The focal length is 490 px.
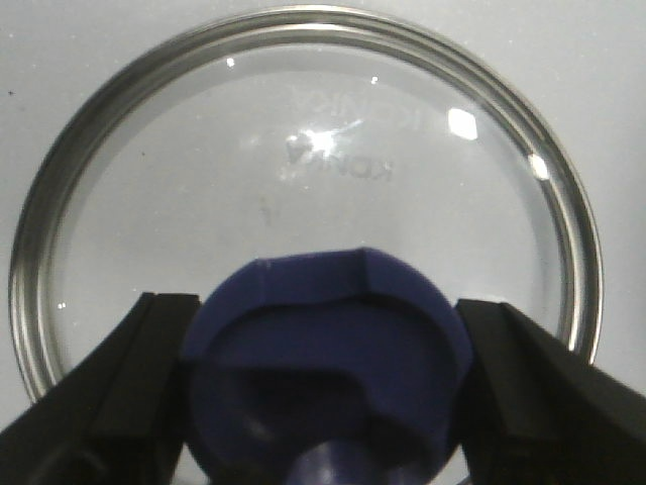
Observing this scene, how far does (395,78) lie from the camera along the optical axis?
0.153 m

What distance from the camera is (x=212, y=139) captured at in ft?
0.498

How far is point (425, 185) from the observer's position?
15.9cm

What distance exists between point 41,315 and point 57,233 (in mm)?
26

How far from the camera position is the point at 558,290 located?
0.542 feet

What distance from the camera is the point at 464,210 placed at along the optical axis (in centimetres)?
16.0

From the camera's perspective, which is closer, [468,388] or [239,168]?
[468,388]

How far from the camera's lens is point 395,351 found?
8.6cm

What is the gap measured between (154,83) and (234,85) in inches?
0.91

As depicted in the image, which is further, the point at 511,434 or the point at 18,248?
the point at 18,248

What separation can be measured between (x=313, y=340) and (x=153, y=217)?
88 mm

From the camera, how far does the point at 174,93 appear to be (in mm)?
149

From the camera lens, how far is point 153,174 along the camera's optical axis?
5.99 inches

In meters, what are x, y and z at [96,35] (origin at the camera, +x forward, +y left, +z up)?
(0.146, 0.066, 0.054)

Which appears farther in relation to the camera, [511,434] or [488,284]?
[488,284]

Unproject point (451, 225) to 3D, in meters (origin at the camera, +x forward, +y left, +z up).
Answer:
(0.161, -0.041, -0.002)

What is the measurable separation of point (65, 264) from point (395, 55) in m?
0.120

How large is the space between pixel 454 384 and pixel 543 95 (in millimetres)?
109

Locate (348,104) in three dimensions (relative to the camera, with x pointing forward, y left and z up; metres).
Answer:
(0.153, -0.008, 0.036)

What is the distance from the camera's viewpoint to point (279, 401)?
84 millimetres
